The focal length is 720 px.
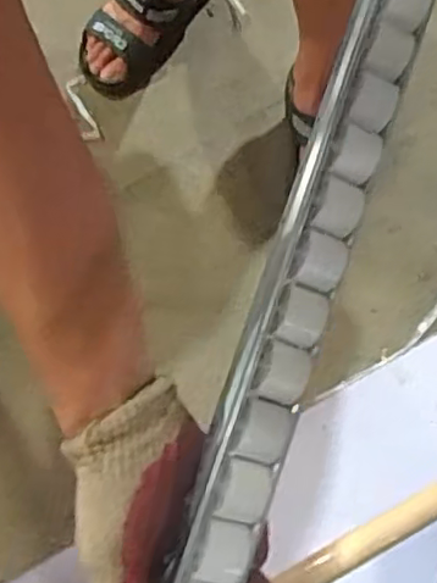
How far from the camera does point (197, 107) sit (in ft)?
3.335

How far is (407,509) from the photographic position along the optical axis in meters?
0.605

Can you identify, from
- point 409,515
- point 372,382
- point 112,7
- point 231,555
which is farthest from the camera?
point 112,7

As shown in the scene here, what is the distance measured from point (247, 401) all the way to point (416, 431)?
1.656 feet

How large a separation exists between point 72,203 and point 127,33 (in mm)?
695

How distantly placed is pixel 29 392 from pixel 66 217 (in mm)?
617

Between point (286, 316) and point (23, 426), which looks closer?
point (286, 316)

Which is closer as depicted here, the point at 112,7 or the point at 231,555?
the point at 231,555

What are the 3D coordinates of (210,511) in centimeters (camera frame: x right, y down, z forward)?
(-0.3, 12.6, 42.4)

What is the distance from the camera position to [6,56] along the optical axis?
1.149 feet

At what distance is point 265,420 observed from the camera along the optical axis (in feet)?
1.389

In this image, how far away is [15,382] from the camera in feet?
3.143

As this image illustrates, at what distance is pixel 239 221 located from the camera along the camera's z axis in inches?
38.74

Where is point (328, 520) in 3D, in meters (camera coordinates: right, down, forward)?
(0.129, 0.264, 0.835)

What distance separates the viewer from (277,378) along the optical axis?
424 millimetres

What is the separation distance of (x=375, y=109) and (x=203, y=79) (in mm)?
633

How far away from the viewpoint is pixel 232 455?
1.378 ft

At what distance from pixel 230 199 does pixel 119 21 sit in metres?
0.292

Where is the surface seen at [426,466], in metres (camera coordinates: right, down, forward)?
(0.250, 0.210, 0.849)

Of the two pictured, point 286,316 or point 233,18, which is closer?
point 286,316

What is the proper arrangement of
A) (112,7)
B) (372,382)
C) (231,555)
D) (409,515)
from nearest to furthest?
(231,555) → (409,515) → (372,382) → (112,7)

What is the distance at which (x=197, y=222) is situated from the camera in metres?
0.986

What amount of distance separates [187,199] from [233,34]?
10.30 inches
